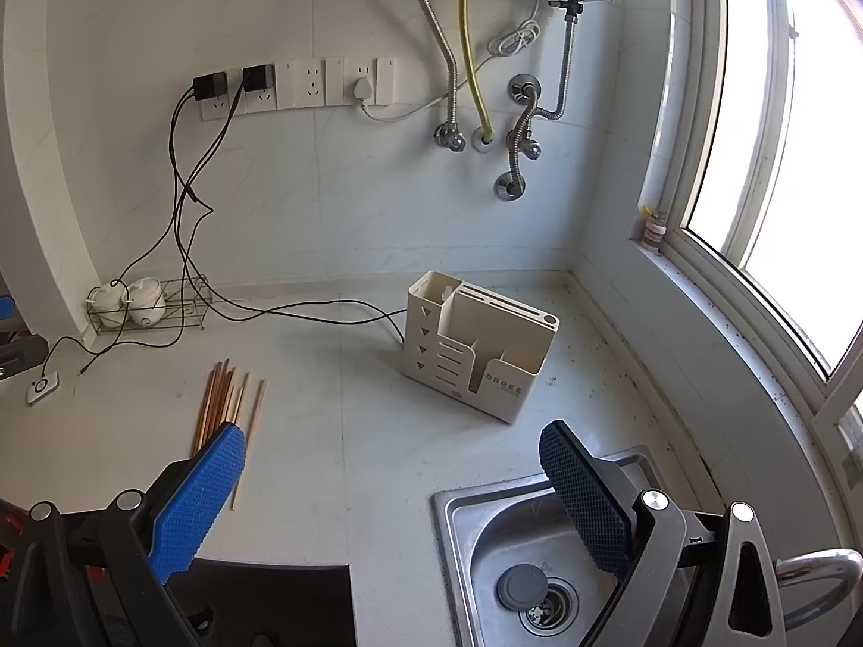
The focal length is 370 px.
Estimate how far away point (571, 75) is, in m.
0.521
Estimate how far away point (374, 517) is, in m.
0.420
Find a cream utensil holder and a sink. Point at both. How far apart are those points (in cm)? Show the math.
Cream utensil holder: pixel (475, 347), depth ~ 54.1 cm
Sink: pixel (513, 543), depth ~ 49.9 cm
Difference across the image ~ 33.5 cm
Depth difference = 54.1 - 49.9 = 4.2 cm
Distance = sqrt(difference across the image**2 + depth difference**2) = sqrt(33.5**2 + 4.2**2) = 33.8 cm
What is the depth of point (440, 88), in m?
0.540
